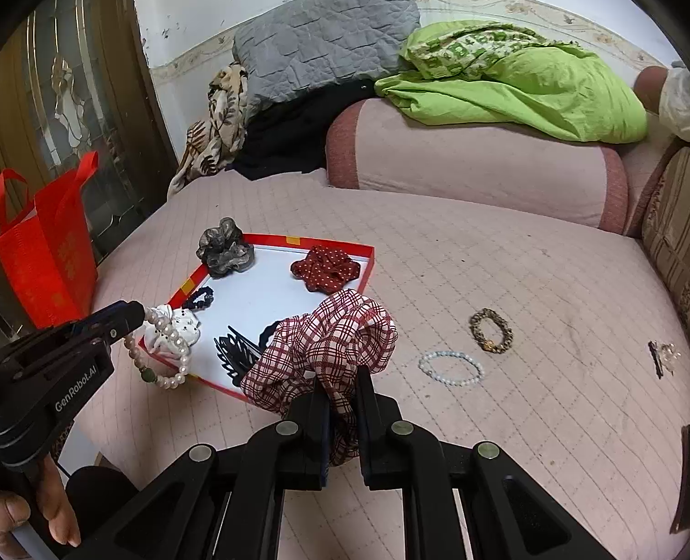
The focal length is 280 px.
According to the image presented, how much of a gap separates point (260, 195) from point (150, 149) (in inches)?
32.17

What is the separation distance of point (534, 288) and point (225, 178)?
0.84 m

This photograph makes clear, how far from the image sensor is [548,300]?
327mm

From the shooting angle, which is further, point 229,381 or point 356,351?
point 229,381

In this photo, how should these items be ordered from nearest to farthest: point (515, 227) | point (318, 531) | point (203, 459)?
point (203, 459) < point (318, 531) < point (515, 227)

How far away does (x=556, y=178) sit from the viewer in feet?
1.52

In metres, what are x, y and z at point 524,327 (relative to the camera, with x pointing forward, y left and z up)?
(0.306, -0.233, -0.057)

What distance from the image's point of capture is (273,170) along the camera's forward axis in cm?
72.7

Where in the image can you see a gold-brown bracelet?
(492, 334)

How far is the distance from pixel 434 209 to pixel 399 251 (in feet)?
0.55

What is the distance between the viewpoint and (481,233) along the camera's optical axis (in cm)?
45.9

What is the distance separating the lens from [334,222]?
1.733 feet

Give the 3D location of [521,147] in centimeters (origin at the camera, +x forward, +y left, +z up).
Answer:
(47.8, -38.7, 29.9)

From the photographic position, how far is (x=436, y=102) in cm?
48.5

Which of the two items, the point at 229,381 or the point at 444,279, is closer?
the point at 229,381

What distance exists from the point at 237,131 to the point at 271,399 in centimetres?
88.2

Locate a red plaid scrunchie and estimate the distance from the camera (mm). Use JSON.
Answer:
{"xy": [329, 350], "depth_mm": 115}

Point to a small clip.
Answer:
(663,355)

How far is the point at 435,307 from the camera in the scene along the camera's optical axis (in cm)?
35.0

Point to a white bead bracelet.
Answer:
[450,368]

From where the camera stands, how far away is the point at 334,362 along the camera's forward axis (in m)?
0.11
